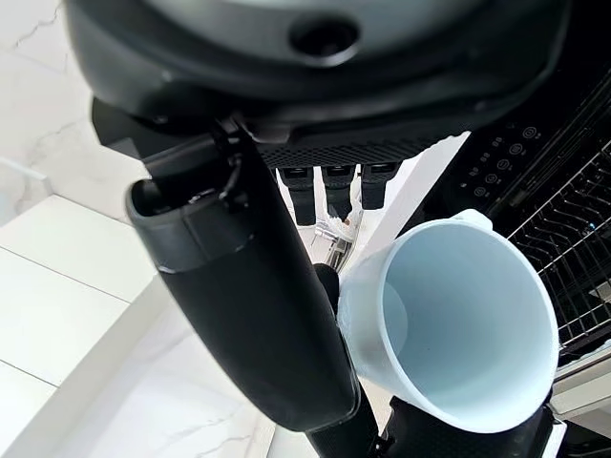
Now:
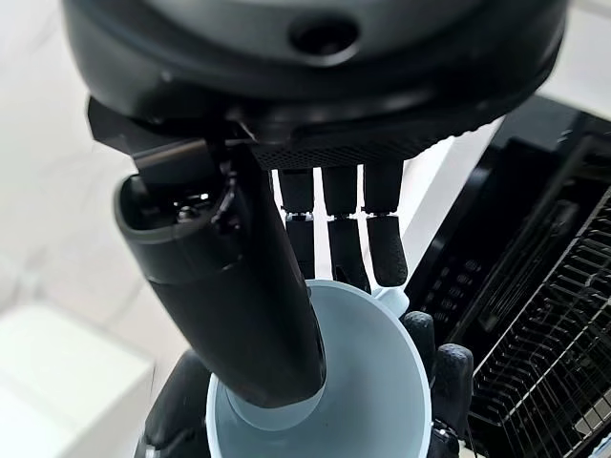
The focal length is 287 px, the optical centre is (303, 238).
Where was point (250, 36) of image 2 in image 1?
on the gripper
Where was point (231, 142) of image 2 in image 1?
on the gripper
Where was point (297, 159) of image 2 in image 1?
on the gripper
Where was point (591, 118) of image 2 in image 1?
out of view
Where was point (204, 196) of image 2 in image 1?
moved
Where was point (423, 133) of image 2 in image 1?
on the gripper
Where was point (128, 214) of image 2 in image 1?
on the gripper
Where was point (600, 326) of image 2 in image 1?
out of view
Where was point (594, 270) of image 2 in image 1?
out of view
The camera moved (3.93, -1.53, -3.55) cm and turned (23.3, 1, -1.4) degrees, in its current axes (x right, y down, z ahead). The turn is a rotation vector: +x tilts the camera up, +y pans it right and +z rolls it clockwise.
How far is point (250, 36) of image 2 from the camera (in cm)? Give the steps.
In image 1: it moves with the camera, so can't triangulate
Estimated depth ≈ 4.6 cm
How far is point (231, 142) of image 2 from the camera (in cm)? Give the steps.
In image 1: it moves with the camera, so can't triangulate
Estimated depth ≈ 6.3 cm
